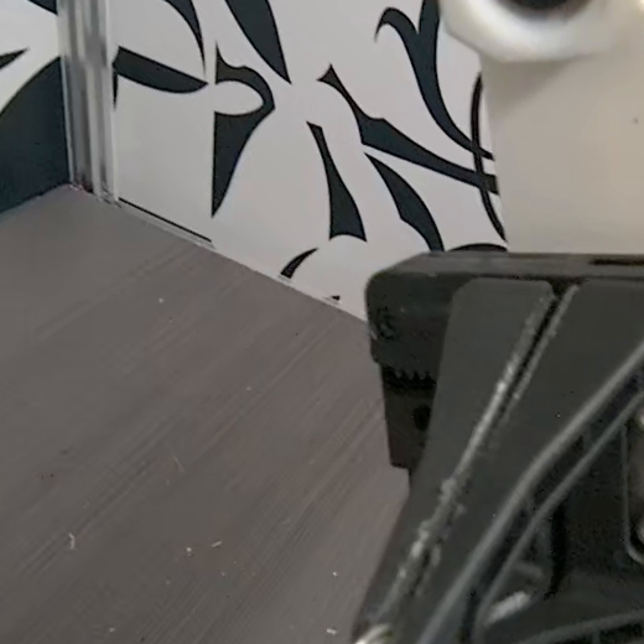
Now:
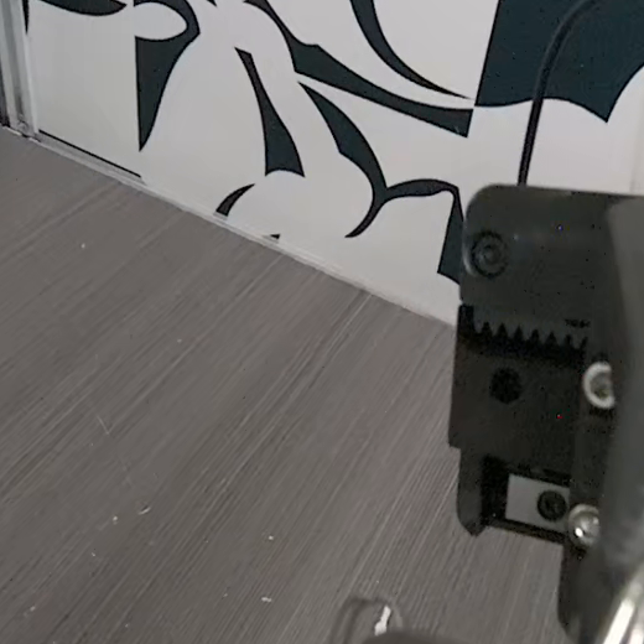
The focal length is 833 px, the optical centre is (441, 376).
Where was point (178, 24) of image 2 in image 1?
[255, 100]
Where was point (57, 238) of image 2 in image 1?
[136, 293]
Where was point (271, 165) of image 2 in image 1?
[335, 230]
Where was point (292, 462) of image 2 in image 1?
[355, 504]
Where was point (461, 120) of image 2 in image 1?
hidden
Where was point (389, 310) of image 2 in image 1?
hidden
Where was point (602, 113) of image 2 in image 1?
out of view
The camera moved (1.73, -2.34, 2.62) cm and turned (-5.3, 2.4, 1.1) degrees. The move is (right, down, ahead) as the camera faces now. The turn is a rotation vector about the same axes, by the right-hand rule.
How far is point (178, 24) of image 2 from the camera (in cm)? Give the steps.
Match in image 1: (255, 100)
Lens distortion: small, but non-square pixels can throw off triangulation
Estimated depth ≈ 73.9 cm
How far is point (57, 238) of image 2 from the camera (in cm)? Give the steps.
Match in image 1: (136, 293)
Lens distortion: small, but non-square pixels can throw off triangulation
Estimated depth ≈ 70.1 cm
